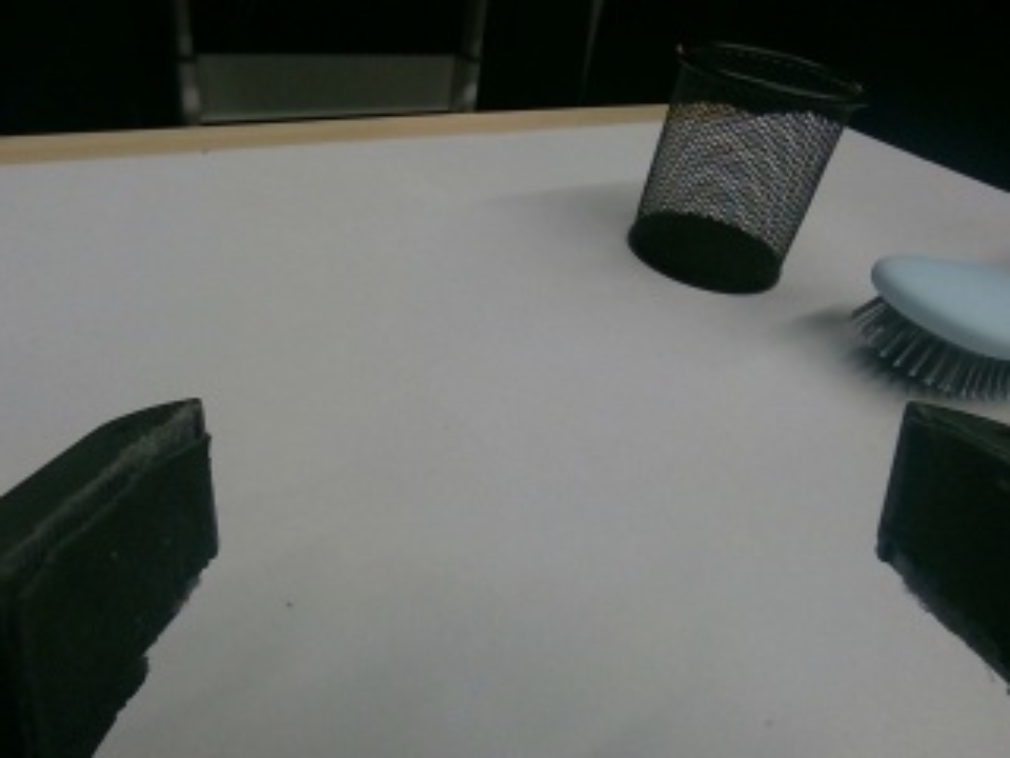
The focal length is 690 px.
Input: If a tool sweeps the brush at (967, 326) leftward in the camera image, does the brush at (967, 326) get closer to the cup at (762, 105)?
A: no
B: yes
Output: B: yes
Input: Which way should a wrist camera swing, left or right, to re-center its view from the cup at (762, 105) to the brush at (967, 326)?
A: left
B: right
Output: B: right
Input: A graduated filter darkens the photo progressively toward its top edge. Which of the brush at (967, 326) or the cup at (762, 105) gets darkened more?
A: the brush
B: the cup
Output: B: the cup
